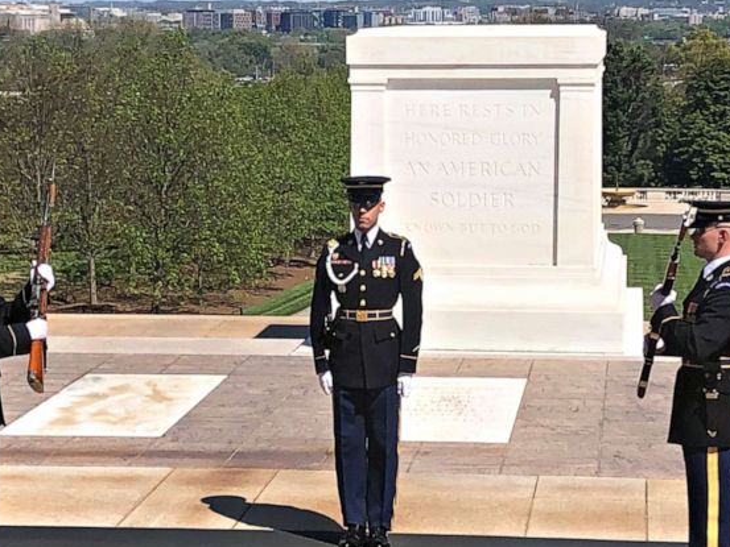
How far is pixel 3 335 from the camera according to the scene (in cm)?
644

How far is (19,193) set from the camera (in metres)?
42.4

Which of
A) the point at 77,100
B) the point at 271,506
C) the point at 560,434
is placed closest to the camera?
the point at 271,506

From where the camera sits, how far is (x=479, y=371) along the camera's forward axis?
1179 cm

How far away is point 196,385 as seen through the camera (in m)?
11.5

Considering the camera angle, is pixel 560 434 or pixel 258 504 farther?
pixel 560 434

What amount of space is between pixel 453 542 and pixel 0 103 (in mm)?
43235

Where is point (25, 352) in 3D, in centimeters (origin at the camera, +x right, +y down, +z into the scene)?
(-133, 31, 660)

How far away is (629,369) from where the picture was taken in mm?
11816

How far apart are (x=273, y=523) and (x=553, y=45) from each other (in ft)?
18.1

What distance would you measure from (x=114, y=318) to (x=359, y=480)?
7.39 meters

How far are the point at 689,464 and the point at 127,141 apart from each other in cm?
3523

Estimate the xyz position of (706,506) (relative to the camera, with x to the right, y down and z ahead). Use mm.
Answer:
(1269, 867, 6196)

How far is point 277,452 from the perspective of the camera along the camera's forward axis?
9525 mm

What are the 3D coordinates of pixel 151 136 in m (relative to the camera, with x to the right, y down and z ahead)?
(-5.10, -3.27, 40.14)

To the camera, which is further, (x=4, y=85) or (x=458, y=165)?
(x=4, y=85)

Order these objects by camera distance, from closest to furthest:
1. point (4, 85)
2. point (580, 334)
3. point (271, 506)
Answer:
1. point (271, 506)
2. point (580, 334)
3. point (4, 85)

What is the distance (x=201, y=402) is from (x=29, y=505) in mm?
2620

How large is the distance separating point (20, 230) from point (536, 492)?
3332cm

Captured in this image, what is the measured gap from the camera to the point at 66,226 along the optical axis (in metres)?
40.9

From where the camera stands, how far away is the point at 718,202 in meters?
6.21

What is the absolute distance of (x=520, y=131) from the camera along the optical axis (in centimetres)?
1257

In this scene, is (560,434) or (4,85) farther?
(4,85)
